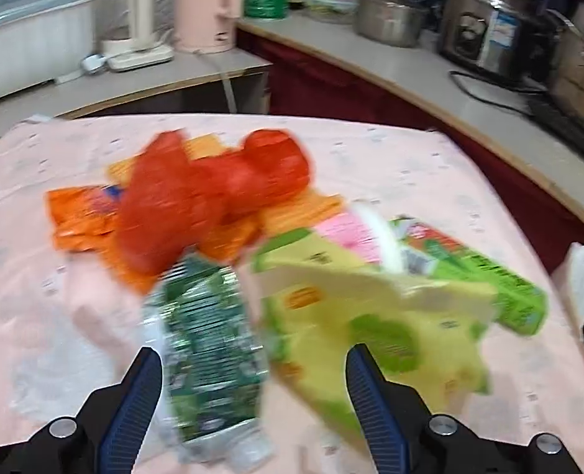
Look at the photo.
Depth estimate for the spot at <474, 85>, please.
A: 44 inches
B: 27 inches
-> B: 27 inches
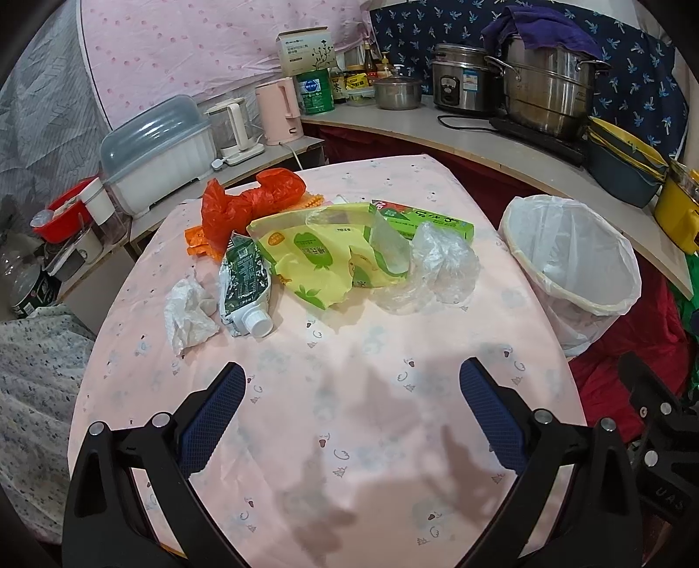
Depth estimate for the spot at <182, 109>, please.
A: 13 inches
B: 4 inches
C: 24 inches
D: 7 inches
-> C: 24 inches
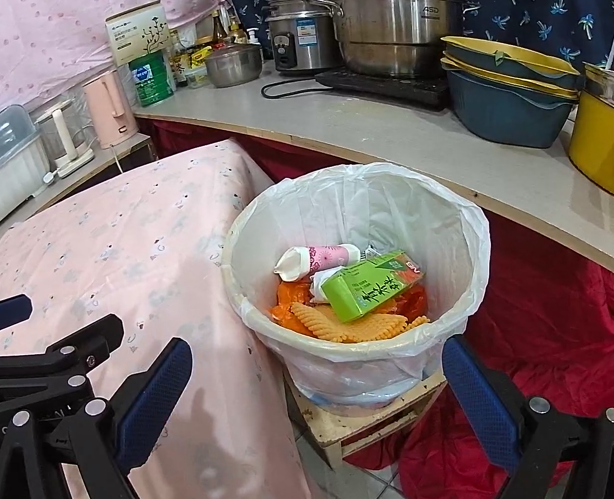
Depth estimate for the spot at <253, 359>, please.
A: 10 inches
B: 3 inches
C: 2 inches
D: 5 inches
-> A: 10 inches
